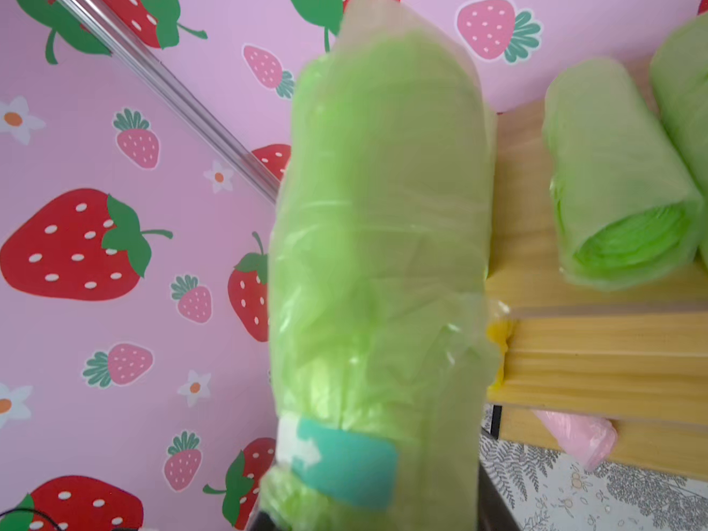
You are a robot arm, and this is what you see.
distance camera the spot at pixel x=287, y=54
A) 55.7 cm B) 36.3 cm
A
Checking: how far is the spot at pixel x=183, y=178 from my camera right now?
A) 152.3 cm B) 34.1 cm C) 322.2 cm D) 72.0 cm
D
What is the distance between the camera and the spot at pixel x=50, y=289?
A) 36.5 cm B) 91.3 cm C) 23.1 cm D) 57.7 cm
D
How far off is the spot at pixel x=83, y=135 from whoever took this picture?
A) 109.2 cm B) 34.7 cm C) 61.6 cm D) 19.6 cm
C
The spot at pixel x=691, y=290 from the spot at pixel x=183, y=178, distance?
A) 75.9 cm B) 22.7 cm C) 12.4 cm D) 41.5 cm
A
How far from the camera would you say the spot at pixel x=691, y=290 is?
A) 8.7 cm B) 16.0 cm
B
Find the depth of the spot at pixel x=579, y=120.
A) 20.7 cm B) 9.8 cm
A
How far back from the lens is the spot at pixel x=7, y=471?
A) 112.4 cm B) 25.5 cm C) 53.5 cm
C
